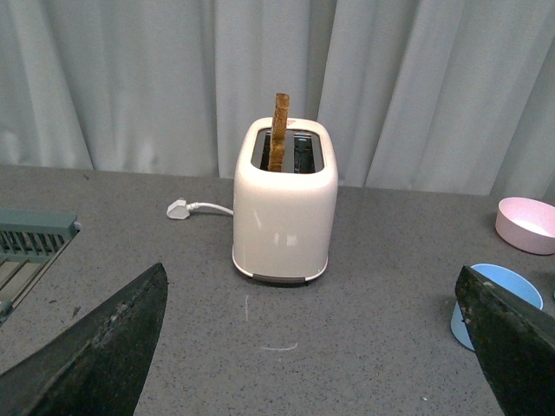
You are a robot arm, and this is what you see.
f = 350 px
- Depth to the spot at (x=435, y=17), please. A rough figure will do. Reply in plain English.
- The depth is 54 cm.
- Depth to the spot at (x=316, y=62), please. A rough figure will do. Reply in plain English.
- The depth is 61 cm.
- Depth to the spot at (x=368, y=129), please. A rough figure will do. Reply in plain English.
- The depth is 67 cm.
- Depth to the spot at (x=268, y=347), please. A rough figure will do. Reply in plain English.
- The depth is 40 cm.
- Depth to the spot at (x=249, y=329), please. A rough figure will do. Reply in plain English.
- The depth is 42 cm.
